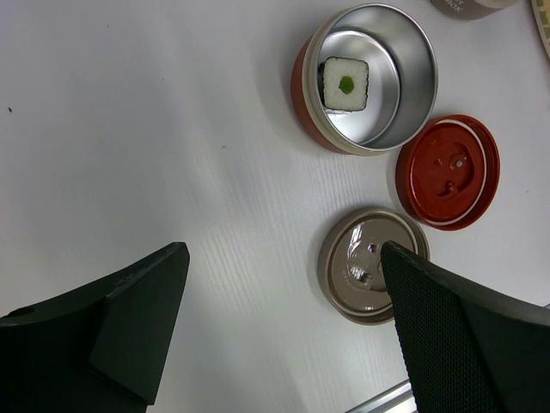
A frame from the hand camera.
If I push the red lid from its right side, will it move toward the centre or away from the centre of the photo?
toward the centre

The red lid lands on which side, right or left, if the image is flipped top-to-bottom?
right

